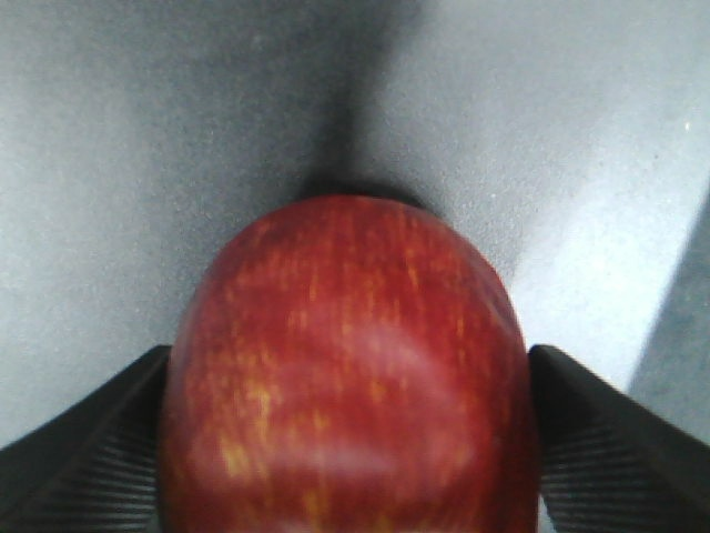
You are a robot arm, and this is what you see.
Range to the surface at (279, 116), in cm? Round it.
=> 13 cm.
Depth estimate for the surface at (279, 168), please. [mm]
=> 131 mm.
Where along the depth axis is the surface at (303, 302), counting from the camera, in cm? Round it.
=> 9 cm.
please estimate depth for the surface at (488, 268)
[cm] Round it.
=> 11 cm.
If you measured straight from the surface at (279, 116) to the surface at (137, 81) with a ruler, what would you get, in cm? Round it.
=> 3 cm.
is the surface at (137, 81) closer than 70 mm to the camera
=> Nope.
